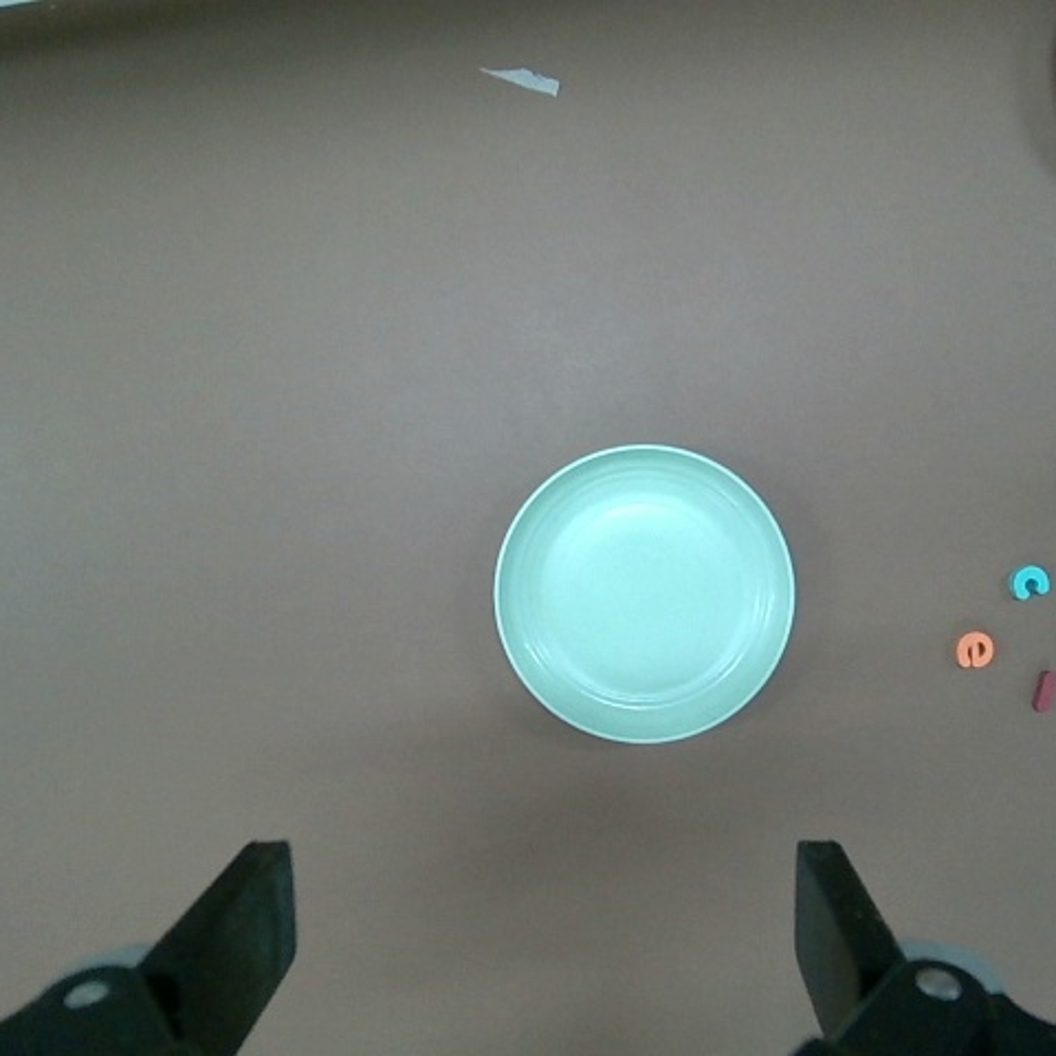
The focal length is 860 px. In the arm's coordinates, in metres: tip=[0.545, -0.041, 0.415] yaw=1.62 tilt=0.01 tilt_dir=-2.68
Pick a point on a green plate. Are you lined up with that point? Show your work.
Green plate: at (645, 573)
Spot straight below the gripper: (589, 582)
Gap right in the picture ≈ 0.038 m
Gap up in the picture ≈ 0.006 m
Picture right, in the arm's axes = (cos(yaw), sin(yaw)) = (cos(1.62), sin(1.62)) = (-0.049, 0.999)
Picture up, in the arm's axes = (-sin(yaw), cos(yaw)) = (-0.999, -0.049)
Move = gap right * picture right + gap up * picture up = 0.038 * (-0.049, 0.999) + 0.006 * (-0.999, -0.049) = (-0.008, 0.038) m
Target = tip + move = (0.545, -0.041) + (-0.008, 0.038) = (0.537, -0.003) m
Distance to move = sqrt((-0.008)^2 + 0.038^2) = 0.039 m
Lined up (within 0.02 m)? 0.039 >= 0.02, so no
